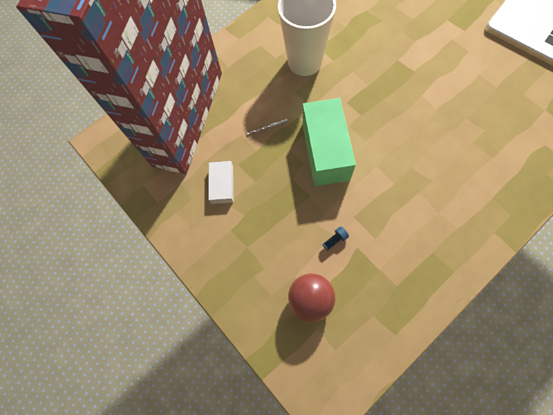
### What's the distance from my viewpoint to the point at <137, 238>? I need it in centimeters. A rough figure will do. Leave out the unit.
134

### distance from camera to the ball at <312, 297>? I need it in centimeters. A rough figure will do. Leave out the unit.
43

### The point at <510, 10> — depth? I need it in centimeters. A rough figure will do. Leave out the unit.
60

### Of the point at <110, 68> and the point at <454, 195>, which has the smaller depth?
point at <110, 68>

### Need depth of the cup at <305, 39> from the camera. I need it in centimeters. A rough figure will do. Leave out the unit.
51

